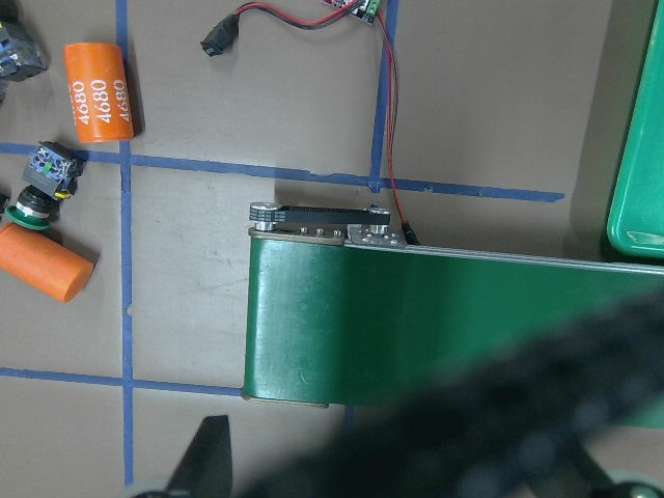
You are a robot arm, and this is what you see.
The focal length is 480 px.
pixel of the conveyor belt ... (332, 312)
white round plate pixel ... Not in this picture.
